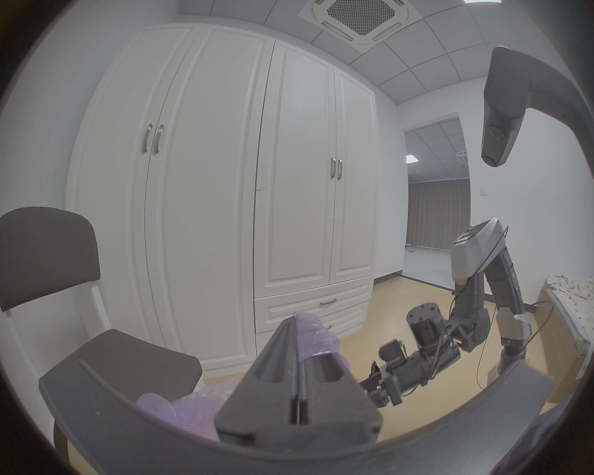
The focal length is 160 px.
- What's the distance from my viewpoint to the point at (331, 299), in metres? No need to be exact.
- The depth is 0.84 metres.
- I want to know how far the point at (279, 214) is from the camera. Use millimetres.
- It's roughly 651 millimetres from the lens.
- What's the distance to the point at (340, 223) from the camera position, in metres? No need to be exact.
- The point at (340, 223) sits about 0.81 metres away.
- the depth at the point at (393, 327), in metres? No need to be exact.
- It's roughly 1.04 metres from the lens.
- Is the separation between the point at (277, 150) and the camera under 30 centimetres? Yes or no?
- No
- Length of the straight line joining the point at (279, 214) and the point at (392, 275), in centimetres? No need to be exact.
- Looks like 228 centimetres.
